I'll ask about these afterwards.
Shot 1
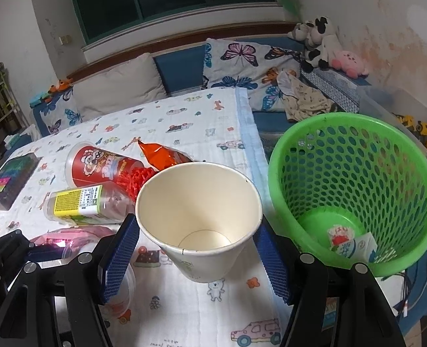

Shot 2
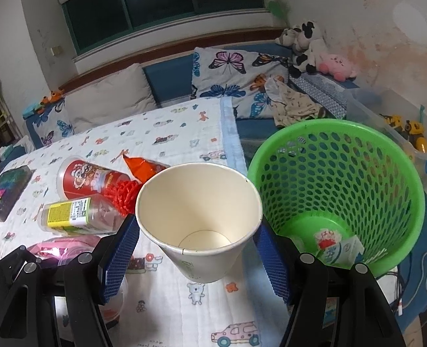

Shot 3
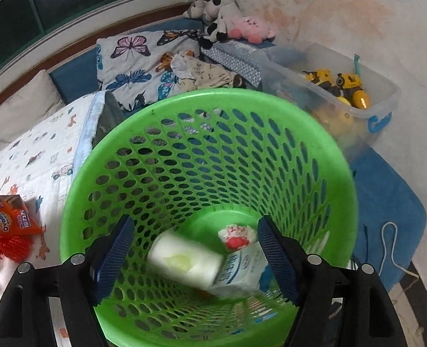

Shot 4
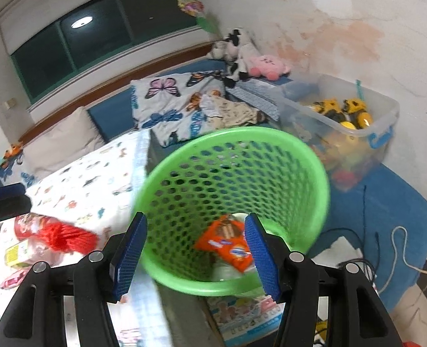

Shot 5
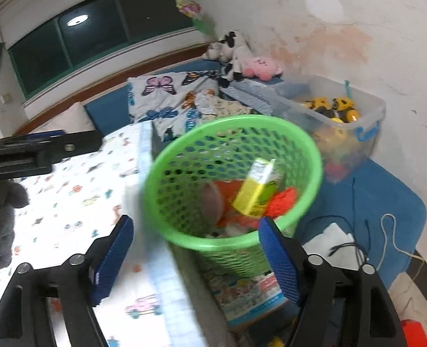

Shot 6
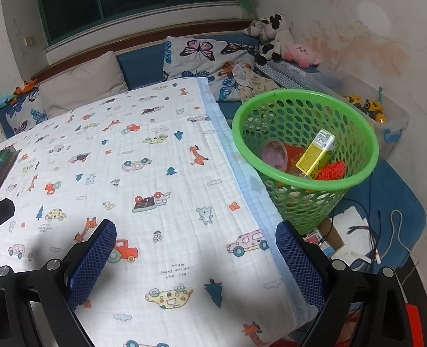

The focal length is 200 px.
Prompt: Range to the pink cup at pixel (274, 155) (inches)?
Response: 16.4 inches

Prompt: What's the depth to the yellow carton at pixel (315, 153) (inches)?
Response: 14.5 inches

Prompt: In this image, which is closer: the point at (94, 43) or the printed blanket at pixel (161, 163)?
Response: the printed blanket at pixel (161, 163)

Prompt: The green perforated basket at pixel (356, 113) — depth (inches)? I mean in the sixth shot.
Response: 12.5 inches

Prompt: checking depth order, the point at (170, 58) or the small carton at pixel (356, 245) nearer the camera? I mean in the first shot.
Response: the small carton at pixel (356, 245)

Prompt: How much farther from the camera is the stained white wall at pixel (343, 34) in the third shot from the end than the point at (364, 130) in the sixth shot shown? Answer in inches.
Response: 8.5 inches

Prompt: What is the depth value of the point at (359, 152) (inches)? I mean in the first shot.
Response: 12.2 inches

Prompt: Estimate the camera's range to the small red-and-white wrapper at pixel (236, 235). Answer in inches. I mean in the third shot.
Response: 14.0 inches

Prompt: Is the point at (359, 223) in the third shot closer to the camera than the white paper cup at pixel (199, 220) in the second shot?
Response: no

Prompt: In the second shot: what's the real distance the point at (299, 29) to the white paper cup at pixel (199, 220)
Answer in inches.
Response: 57.8 inches

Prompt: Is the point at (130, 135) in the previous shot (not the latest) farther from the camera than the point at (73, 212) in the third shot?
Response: yes

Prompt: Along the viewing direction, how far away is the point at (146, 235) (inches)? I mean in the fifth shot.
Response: 10.5 inches

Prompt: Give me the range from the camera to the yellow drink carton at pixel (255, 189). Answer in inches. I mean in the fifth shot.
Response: 13.4 inches

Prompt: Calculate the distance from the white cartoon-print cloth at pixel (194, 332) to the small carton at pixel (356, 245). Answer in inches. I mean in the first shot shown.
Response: 11.6 inches

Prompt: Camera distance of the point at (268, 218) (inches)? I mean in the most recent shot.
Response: 9.5 inches

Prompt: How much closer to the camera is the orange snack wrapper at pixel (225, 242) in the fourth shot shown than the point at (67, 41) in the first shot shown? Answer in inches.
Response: 35.2 inches

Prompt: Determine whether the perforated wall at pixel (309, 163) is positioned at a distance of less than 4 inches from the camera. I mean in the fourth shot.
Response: no

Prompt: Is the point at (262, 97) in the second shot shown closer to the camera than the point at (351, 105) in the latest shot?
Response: no

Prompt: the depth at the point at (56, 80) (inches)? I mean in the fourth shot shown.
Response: 59.4 inches

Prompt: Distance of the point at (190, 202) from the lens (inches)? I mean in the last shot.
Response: 10.7 inches

